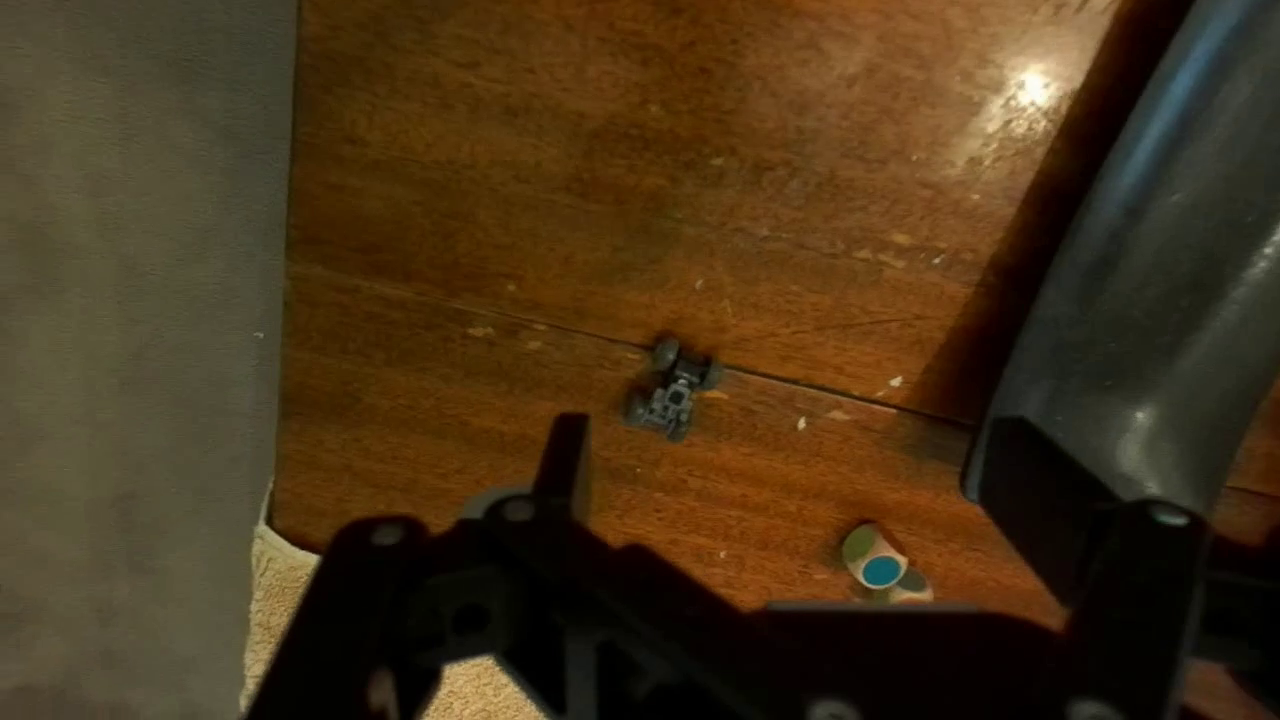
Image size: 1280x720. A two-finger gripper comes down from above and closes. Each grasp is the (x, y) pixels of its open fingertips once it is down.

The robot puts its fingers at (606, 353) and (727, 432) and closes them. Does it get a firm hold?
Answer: Yes

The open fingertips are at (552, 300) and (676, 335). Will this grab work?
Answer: No

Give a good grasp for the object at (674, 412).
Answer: [[604, 367], [734, 420]]

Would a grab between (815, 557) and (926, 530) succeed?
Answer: Yes

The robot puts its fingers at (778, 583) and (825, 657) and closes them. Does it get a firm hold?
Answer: No

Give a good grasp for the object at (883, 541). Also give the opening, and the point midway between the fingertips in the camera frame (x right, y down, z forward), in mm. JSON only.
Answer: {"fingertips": [[829, 578], [928, 536]], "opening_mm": 46, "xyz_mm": [101, 84, 318]}

